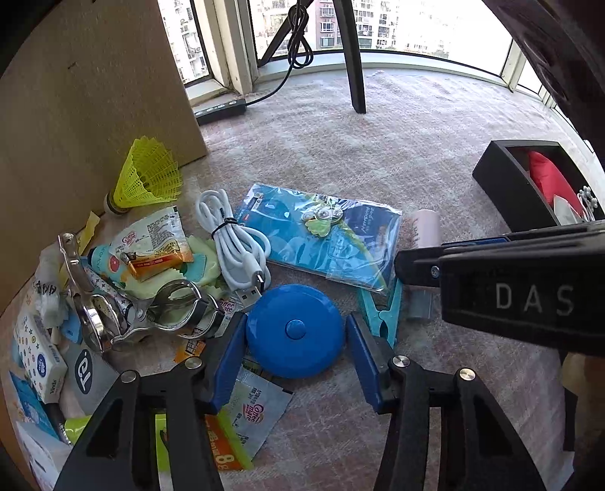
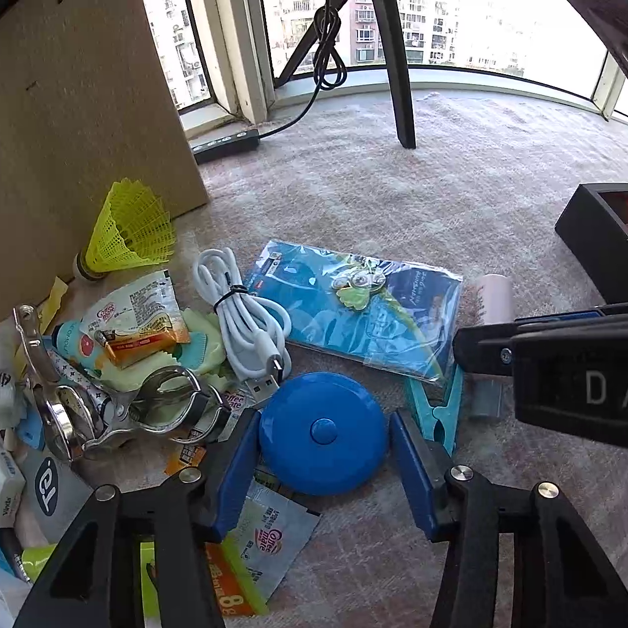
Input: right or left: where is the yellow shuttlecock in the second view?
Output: left
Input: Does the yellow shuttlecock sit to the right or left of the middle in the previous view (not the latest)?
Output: left
